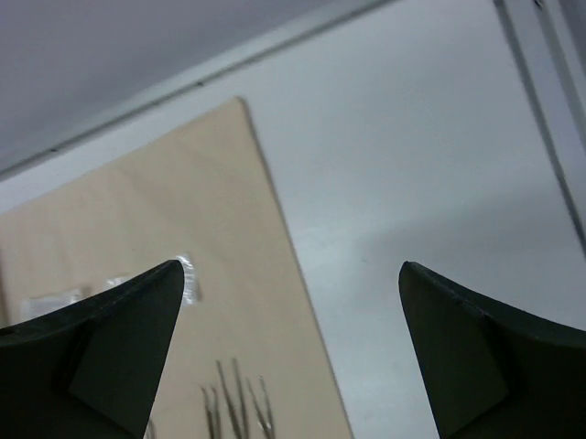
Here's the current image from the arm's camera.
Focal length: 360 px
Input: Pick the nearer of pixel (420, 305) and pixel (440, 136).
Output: Pixel (420, 305).
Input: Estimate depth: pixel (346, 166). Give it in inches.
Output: 14.5 inches.
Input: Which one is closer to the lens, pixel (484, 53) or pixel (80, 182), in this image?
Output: Pixel (484, 53).
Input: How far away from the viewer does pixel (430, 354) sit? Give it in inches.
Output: 4.5 inches.
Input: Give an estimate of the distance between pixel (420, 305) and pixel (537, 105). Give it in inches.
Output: 11.4 inches.
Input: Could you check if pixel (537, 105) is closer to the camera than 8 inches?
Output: Nope.
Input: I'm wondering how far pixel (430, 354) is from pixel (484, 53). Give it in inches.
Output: 12.7 inches.
